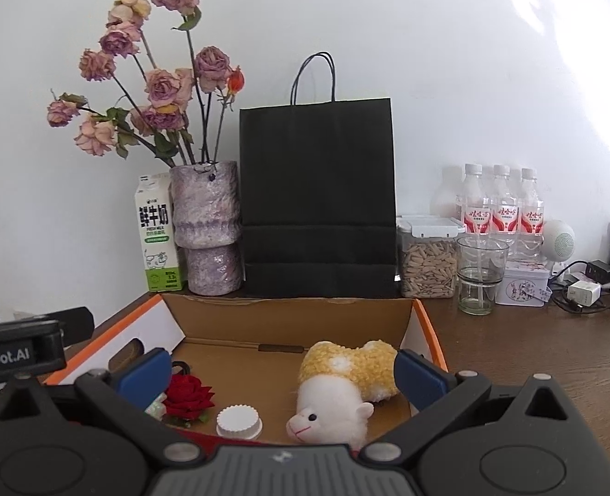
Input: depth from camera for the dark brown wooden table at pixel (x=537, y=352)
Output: 14.1 in.
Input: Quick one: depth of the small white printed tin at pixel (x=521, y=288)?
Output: 19.3 in.
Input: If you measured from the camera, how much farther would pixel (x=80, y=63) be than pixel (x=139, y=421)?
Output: 14.8 in.
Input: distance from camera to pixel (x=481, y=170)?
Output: 22.0 in.
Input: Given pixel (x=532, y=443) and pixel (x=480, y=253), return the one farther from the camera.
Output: Pixel (x=480, y=253).
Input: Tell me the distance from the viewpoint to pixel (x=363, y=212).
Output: 20.9 in.
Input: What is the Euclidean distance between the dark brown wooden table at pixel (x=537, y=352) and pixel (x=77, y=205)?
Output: 39.7 in.
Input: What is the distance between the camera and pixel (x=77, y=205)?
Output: 29.4 in.
